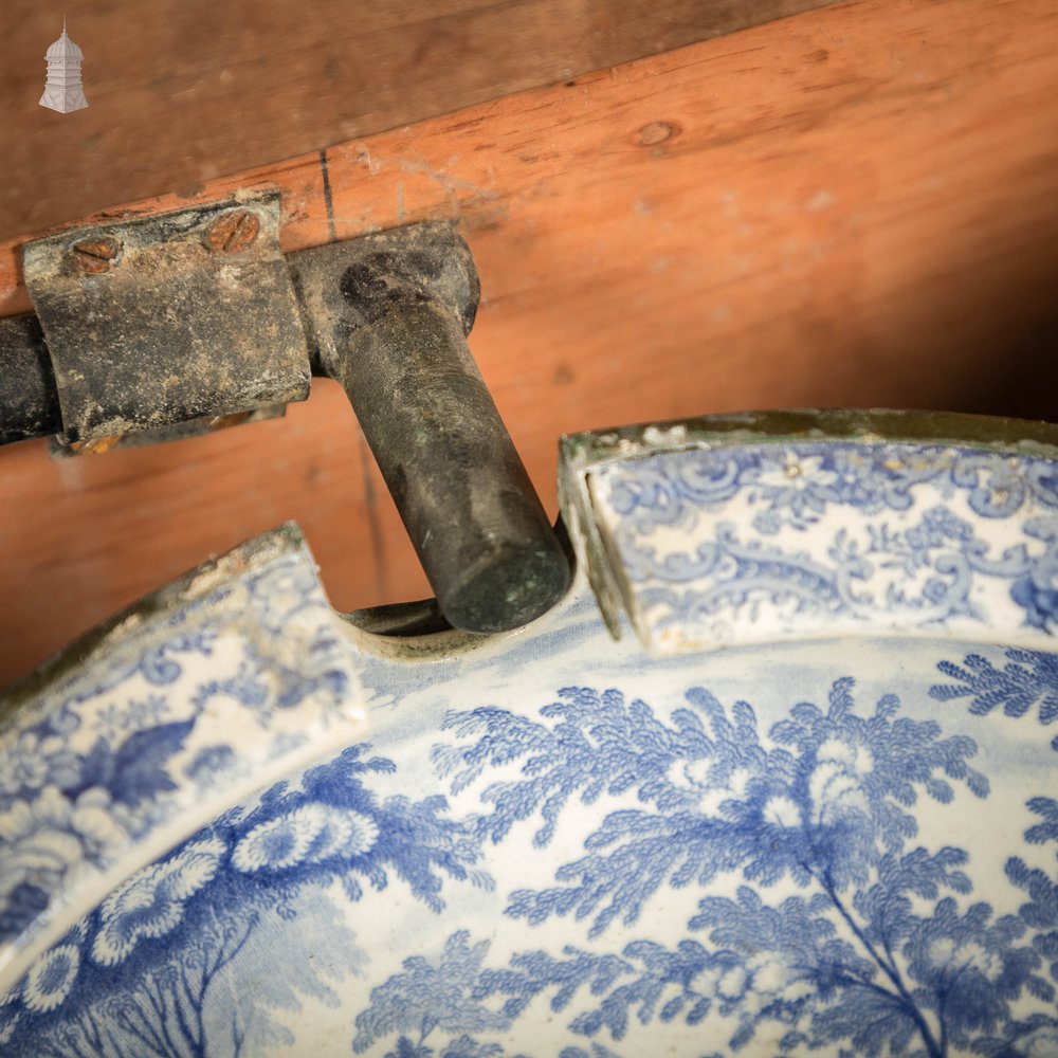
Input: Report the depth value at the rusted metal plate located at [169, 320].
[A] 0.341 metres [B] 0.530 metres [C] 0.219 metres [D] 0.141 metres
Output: A
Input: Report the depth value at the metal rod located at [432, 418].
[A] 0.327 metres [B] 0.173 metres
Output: A
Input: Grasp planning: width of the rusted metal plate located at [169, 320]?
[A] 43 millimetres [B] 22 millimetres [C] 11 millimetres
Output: A
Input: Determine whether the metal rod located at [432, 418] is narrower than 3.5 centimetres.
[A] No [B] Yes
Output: B
